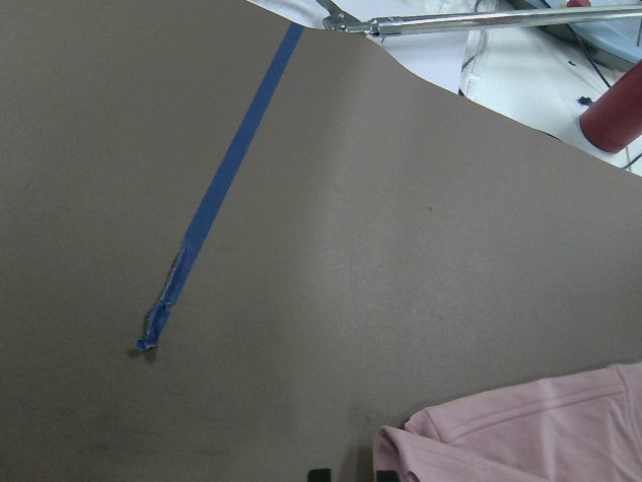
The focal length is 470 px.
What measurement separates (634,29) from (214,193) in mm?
721

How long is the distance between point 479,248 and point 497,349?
64mm

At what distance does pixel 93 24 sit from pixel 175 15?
52mm

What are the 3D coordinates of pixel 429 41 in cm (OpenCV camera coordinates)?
(12.6, -23.3, 55.1)

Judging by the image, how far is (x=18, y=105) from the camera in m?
0.244

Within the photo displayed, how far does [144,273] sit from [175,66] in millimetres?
140

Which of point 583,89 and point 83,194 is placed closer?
point 83,194

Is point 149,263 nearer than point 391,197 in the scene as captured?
Yes

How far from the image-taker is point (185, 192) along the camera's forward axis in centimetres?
24.8

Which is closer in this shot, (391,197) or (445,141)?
(391,197)

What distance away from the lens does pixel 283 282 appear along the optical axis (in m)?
0.239

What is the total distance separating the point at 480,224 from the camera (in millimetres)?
299

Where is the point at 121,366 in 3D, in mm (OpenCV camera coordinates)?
(-84, 53, 198)

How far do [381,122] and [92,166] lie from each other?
7.10 inches

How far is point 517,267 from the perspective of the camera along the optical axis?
0.957ft

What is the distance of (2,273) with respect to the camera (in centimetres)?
20.2

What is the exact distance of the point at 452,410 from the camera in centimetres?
23.1

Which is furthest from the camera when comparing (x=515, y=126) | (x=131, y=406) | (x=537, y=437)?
(x=515, y=126)

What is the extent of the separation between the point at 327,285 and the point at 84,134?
0.490 feet

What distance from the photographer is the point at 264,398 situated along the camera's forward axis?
20.9 centimetres

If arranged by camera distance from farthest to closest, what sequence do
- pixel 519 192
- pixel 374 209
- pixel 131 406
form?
pixel 519 192, pixel 374 209, pixel 131 406

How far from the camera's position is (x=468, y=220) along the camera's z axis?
0.979ft

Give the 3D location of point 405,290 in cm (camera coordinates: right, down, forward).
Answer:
(4.6, 2.7, 25.9)
